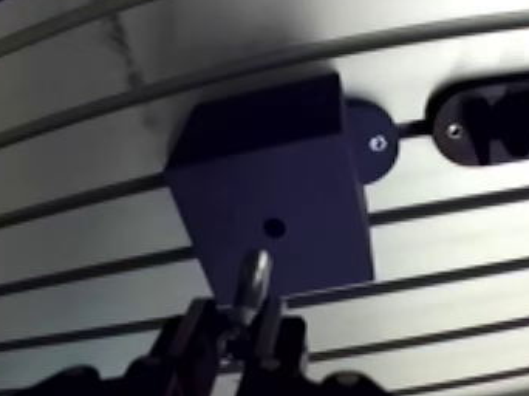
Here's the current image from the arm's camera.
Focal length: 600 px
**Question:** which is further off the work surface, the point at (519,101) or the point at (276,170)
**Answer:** The one that's higher is the point at (276,170).

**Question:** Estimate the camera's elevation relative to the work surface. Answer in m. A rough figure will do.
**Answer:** The camera is 0.28 m above the work surface.

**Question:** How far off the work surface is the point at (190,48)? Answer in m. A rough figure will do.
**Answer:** Relative to the work surface, the height of the point at (190,48) is 0.00 m.

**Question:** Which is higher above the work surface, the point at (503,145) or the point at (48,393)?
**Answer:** The one that's higher is the point at (48,393).

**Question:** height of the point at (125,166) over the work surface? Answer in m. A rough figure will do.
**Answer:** The point at (125,166) is 0.00 m above the work surface.

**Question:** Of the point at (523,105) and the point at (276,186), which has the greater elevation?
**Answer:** The one that's higher is the point at (276,186).

